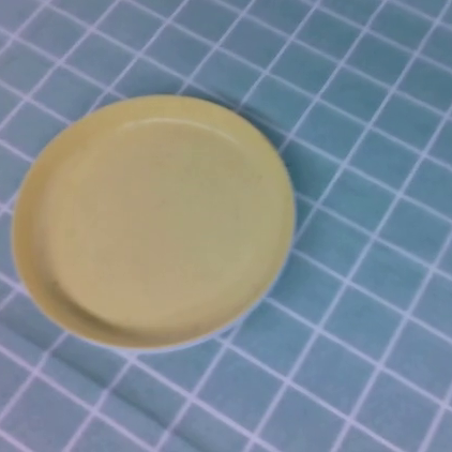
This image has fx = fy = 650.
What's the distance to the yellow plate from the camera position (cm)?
Maybe 46.1 centimeters.
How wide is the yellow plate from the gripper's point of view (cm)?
Around 19.2 centimeters across.
